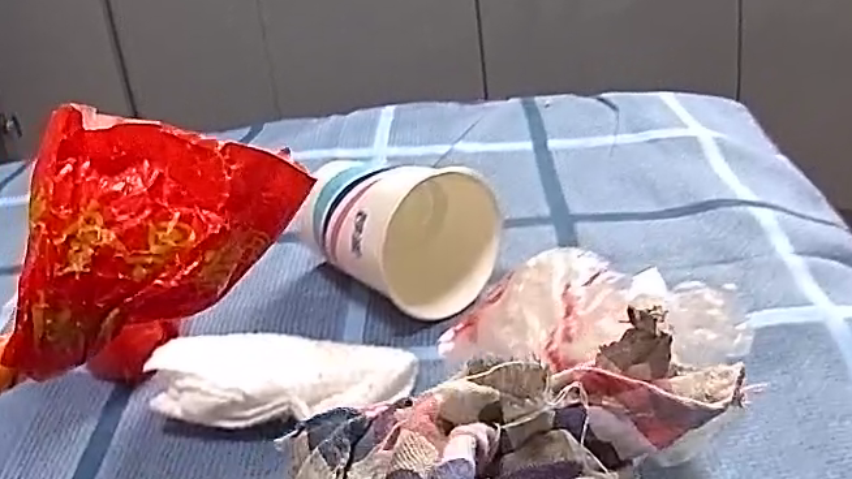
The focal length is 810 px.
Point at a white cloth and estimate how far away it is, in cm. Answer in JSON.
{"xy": [207, 379], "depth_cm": 31.2}
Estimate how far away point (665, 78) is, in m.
1.199
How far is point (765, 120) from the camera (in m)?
1.167
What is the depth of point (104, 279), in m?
0.172
